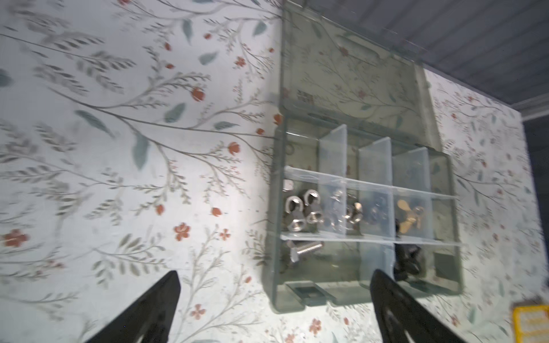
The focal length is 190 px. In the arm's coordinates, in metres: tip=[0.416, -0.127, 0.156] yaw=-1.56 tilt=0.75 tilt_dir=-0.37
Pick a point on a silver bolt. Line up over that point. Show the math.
Silver bolt: pixel (305, 248)
Going straight down, the gripper lands at: (232, 245)
Error right in the image ≈ 0.085 m
Error up in the image ≈ -0.005 m
Image right, in the arm's axes = (cos(yaw), sin(yaw)) = (cos(-1.56), sin(-1.56)) = (0.011, -1.000)
Image up, in the arm's axes = (-sin(yaw), cos(yaw)) = (1.000, 0.011)
Move = error right × image right + error up × image up = 0.085 × (0.011, -1.000) + (-0.005) × (1.000, 0.011) = (-0.004, -0.085) m
New position = tip + move = (0.416, -0.127) + (-0.004, -0.085) = (0.412, -0.212) m
Distance to move = √((-0.004)² + (-0.085)²) = 0.085 m
Lined up already (within 0.02 m)? 0.085 ≥ 0.02, so no
